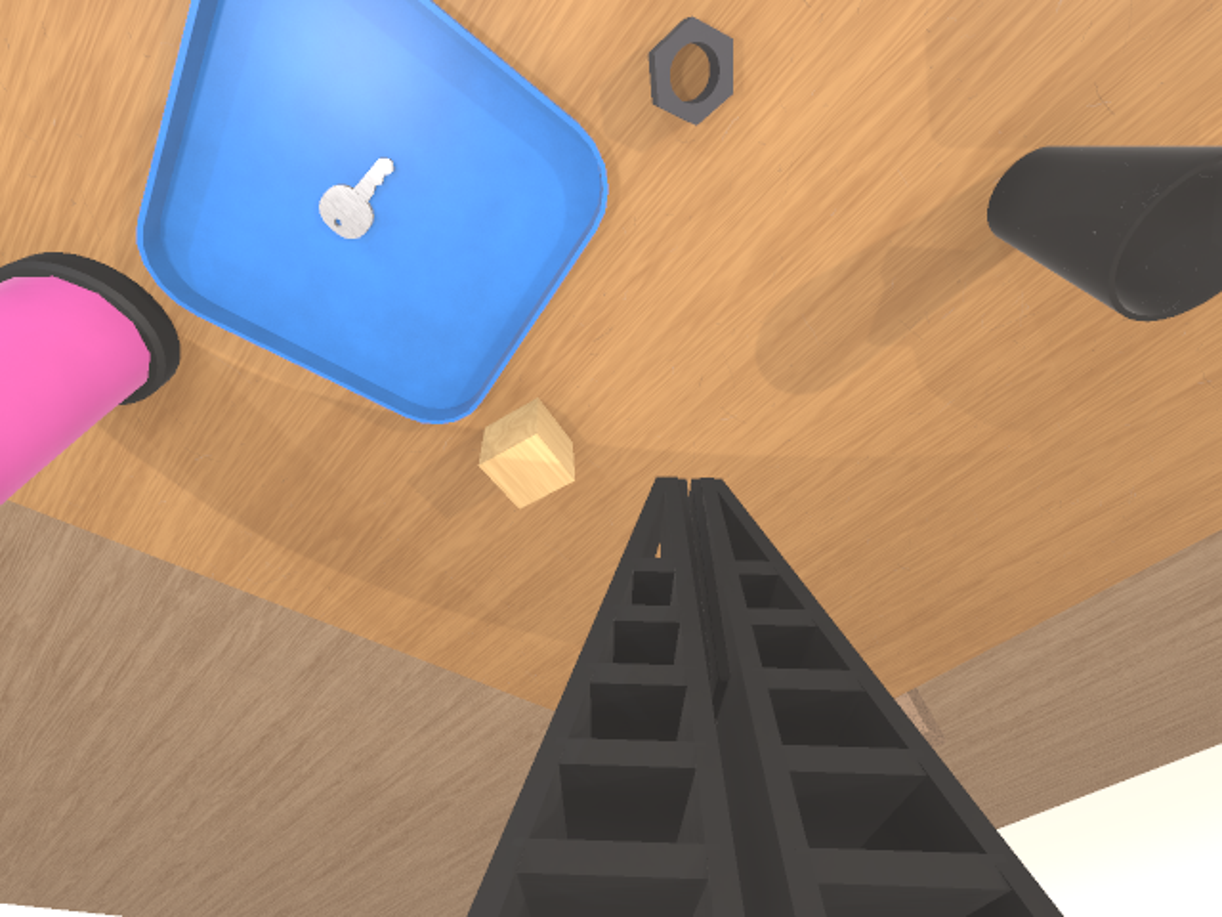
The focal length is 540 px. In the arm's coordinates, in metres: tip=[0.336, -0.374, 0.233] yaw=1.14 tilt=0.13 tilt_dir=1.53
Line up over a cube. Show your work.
Cube: at (527, 453)
Where the gripper would land: (585, 182)
Offset right in the image ≈ -0.043 m
Offset up in the image ≈ -0.155 m
Image right, in the arm's axes = (cos(yaw), sin(yaw)) = (cos(1.14), sin(1.14)) = (0.418, 0.909)
Image up, in the arm's axes = (-sin(yaw), cos(yaw)) = (-0.909, 0.418)
Move = offset right × image right + offset up × image up = -0.043 × (0.418, 0.909) + (-0.155) × (-0.909, 0.418) = (0.123, -0.104) m
Goal = tip + move = (0.336, -0.374) + (0.123, -0.104) = (0.459, -0.478) m
Length of the move = √(0.123² + (-0.104)²) = 0.161 m
Already lined up (within 0.02 m)? 0.161 ≥ 0.02, so no
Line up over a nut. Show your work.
Nut: at (716, 75)
Where the gripper would land: (585, 182)
Offset right in the image ≈ 0.066 m
Offset up in the image ≈ 0.051 m
Image right, in the arm's axes = (cos(yaw), sin(yaw)) = (cos(1.14), sin(1.14)) = (0.418, 0.909)
Image up, in the arm's axes = (-sin(yaw), cos(yaw)) = (-0.909, 0.418)
Move = offset right × image right + offset up × image up = 0.066 × (0.418, 0.909) + 0.051 × (-0.909, 0.418) = (-0.019, 0.081) m
Goal = tip + move = (0.336, -0.374) + (-0.019, 0.081) = (0.317, -0.293) m
Length of the move = √((-0.019)² + 0.081²) = 0.083 m
Already lined up (within 0.02 m)? 0.083 ≥ 0.02, so no
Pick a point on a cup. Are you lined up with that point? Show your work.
Cup: at (1102, 209)
Where the gripper would land: (585, 182)
Offset right in the image ≈ 0.243 m
Offset up in the image ≈ 0.003 m
Image right, in the arm's axes = (cos(yaw), sin(yaw)) = (cos(1.14), sin(1.14)) = (0.418, 0.909)
Image up, in the arm's axes = (-sin(yaw), cos(yaw)) = (-0.909, 0.418)
Move = offset right × image right + offset up × image up = 0.243 × (0.418, 0.909) + 0.003 × (-0.909, 0.418) = (0.099, 0.222) m
Goal = tip + move = (0.336, -0.374) + (0.099, 0.222) = (0.435, -0.152) m
Length of the move = √(0.099² + 0.222²) = 0.243 m
Lined up (within 0.02 m)? 0.243 ≥ 0.02, so no
